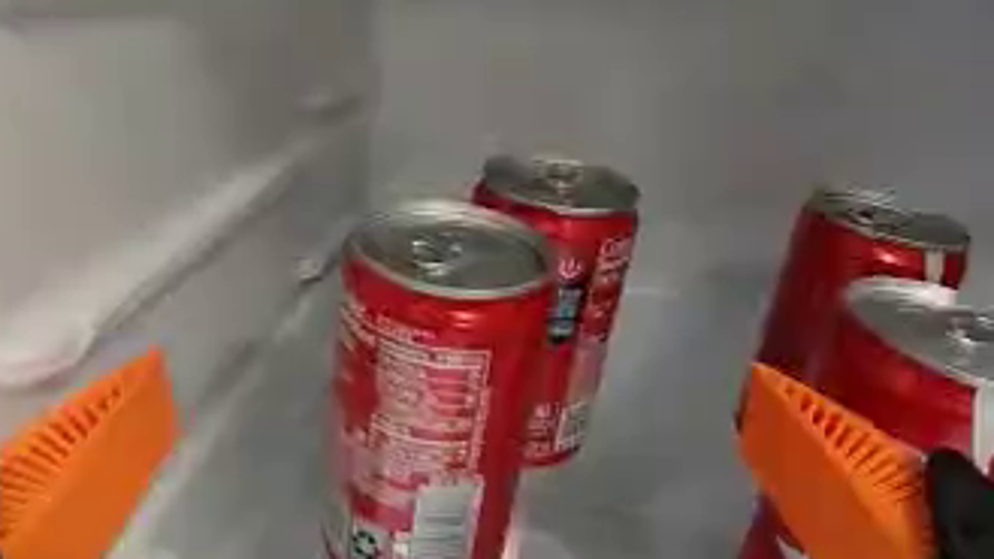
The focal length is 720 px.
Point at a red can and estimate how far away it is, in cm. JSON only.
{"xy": [448, 279], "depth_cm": 17.5}
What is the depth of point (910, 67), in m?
0.357
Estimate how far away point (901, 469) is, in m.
0.137
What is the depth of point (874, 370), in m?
0.175
